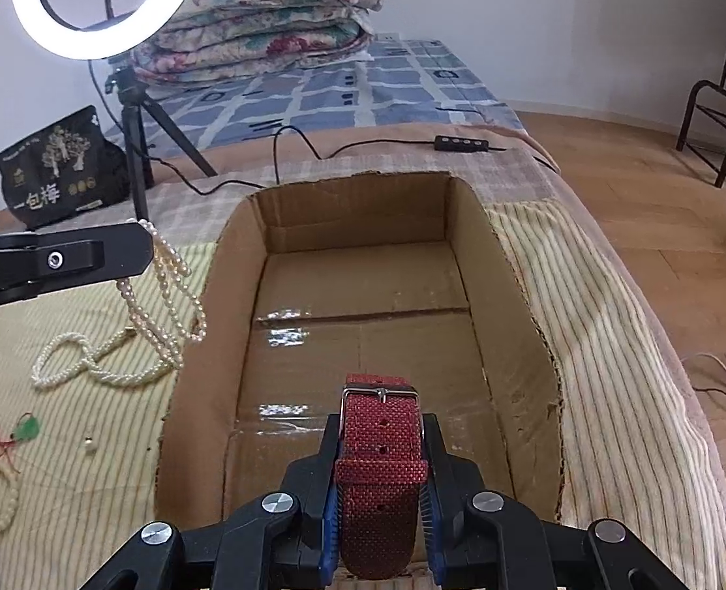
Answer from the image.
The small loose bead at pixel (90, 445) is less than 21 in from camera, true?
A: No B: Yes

B

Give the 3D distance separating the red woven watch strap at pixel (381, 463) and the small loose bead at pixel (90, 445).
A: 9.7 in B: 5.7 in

A

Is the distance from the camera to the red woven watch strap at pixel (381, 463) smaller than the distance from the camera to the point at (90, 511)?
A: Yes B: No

A

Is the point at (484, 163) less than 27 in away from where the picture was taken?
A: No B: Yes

B

